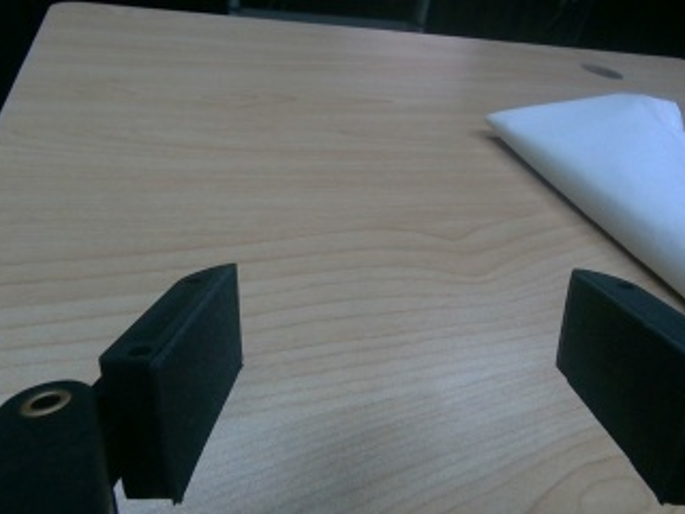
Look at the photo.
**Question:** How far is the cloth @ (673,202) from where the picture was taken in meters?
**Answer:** 0.223 metres

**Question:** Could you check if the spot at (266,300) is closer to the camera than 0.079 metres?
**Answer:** no

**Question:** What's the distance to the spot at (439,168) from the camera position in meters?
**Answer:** 0.271 metres

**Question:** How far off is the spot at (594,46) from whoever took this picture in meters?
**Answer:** 1.238 metres

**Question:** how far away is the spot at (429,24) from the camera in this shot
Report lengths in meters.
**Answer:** 1.792 metres

